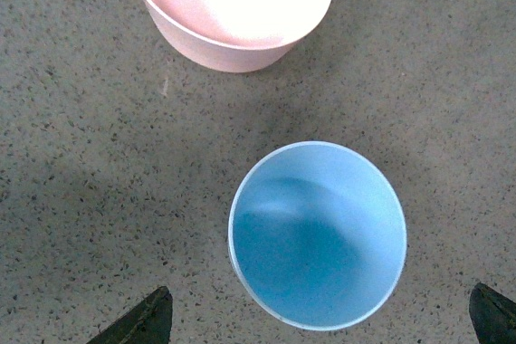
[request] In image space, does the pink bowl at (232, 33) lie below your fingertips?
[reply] no
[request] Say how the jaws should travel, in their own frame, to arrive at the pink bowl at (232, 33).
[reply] 4.6 centimeters to the left, 5.5 centimeters up and 18.5 centimeters forward
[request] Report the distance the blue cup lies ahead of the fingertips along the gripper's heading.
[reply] 11.0 centimeters
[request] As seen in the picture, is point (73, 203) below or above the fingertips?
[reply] above
